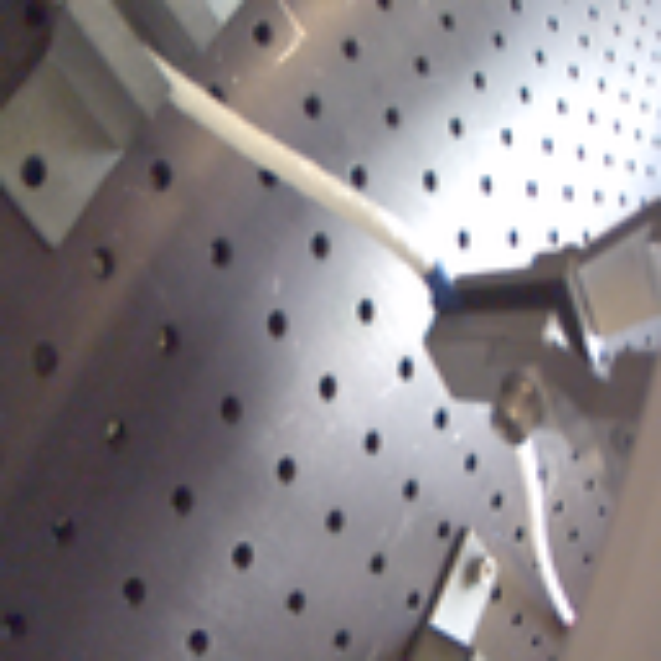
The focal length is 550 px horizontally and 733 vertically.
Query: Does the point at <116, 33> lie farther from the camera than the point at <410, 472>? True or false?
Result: false
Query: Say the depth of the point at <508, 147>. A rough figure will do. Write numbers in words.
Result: eight inches
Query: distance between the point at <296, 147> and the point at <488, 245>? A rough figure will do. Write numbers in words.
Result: three inches
